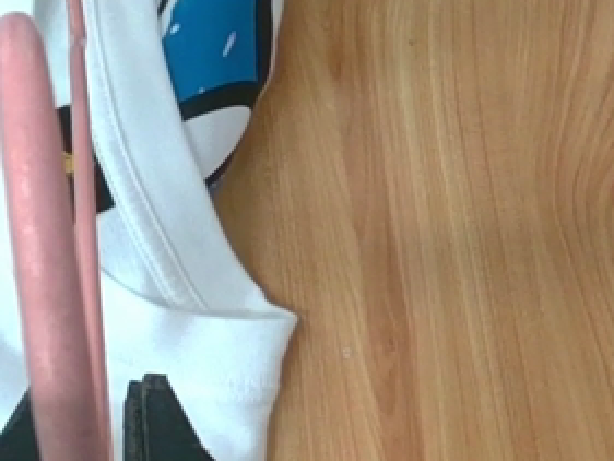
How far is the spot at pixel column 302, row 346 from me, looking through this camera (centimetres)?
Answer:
34.6
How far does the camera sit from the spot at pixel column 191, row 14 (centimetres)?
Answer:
31.8
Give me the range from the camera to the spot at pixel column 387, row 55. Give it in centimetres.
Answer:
36.3
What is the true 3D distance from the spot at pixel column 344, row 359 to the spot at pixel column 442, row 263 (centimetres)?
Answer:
4.8
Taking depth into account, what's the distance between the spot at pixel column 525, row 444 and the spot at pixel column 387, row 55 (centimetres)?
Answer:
14.6
